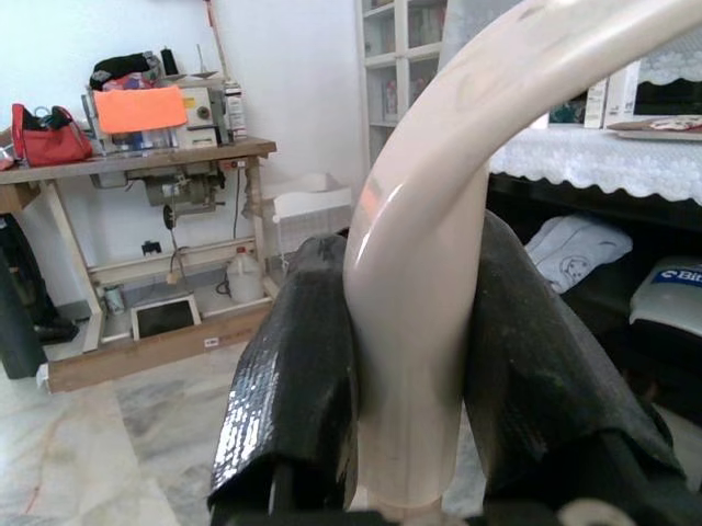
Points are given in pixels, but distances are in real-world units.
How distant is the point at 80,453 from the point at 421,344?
1.38m

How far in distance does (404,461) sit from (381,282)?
4.3 cm

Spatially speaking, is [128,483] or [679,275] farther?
[128,483]

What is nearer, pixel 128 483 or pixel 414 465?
pixel 414 465

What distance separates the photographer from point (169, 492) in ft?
3.31

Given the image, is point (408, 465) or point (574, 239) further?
point (574, 239)

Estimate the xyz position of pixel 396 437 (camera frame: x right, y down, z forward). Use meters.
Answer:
(0.008, 0.033, 0.080)

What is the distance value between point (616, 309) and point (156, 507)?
1043 mm

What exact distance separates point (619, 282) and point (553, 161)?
0.938 ft

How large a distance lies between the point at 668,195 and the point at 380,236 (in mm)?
890

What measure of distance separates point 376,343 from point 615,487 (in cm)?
4.0

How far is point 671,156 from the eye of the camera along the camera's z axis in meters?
0.74

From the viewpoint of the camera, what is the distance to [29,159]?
132.1cm

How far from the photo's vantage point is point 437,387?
74 mm

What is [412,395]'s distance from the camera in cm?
7.3

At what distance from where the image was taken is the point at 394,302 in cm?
6.3

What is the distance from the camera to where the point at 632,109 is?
89.1 centimetres

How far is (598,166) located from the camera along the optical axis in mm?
858

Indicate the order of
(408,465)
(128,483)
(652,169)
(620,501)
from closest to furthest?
(620,501)
(408,465)
(652,169)
(128,483)

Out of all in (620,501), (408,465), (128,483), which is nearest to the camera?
(620,501)

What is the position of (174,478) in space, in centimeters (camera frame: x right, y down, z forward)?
(-41.5, 52.9, 104.4)

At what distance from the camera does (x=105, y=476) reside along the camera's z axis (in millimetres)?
1067

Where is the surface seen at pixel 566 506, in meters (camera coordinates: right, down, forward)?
(0.034, 0.040, 0.069)
